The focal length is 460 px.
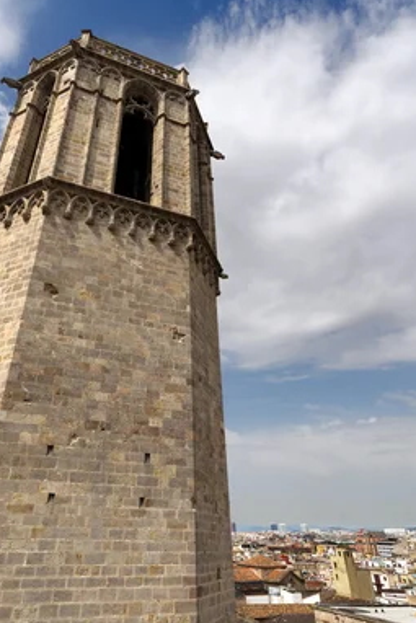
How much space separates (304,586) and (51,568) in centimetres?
5129

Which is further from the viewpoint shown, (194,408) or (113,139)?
(113,139)

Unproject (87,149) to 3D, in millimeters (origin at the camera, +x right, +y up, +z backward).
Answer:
(-2679, 3583, -9903)

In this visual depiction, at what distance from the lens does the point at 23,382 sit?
6924 millimetres

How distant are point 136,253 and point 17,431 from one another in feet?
14.0

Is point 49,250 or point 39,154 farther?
point 39,154

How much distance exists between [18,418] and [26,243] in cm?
344

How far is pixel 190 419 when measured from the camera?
814 centimetres

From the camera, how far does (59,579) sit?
19.6 ft

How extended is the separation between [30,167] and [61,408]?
6.64m

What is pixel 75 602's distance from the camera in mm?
5991

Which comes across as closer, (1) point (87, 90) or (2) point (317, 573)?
(1) point (87, 90)

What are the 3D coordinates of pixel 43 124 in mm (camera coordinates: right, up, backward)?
(-4305, 4869, -11589)

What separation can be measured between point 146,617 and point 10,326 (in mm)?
4851

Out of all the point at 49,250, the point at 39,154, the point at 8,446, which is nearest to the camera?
the point at 8,446

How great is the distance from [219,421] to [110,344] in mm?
3352

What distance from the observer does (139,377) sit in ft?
26.3

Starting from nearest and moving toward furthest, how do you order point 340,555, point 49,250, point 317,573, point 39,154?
point 49,250 < point 39,154 < point 340,555 < point 317,573

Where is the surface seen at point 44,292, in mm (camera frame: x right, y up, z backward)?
(-2889, 337, -7831)

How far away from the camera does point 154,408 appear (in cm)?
788

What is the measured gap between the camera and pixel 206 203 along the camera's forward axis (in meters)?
12.8

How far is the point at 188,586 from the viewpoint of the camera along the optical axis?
684 cm

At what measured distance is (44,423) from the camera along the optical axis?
680 cm
